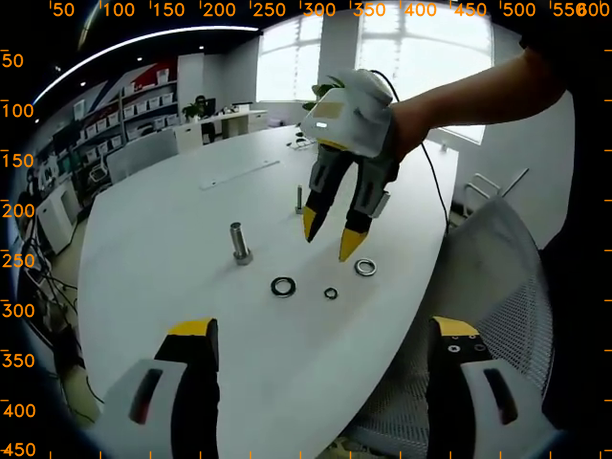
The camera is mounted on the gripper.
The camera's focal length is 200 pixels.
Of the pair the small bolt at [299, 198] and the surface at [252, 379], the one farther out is the small bolt at [299, 198].
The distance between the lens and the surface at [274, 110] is 3.13 metres.
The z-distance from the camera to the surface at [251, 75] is 2.91 metres.
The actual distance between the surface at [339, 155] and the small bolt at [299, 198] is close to 0.20 metres.
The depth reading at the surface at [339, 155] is 0.22 metres.
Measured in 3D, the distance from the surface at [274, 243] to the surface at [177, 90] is 4.40 metres.
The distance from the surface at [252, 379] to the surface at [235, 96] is 4.77 metres.
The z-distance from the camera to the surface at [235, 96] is 3.34 metres.
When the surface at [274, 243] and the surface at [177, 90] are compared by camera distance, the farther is the surface at [177, 90].
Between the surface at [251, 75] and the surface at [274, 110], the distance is 1.06 metres.
